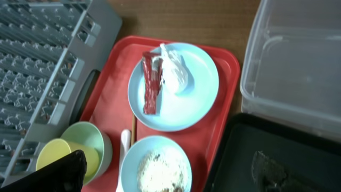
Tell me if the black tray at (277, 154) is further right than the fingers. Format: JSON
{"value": true}
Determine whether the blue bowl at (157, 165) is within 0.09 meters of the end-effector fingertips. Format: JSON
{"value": false}
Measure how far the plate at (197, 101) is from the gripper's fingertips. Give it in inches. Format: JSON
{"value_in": 9.5}
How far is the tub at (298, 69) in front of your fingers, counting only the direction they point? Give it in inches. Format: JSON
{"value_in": 8.7}
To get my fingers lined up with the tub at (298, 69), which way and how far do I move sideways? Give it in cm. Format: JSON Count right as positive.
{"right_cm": 22.4}
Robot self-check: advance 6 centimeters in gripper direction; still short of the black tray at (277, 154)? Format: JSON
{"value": true}
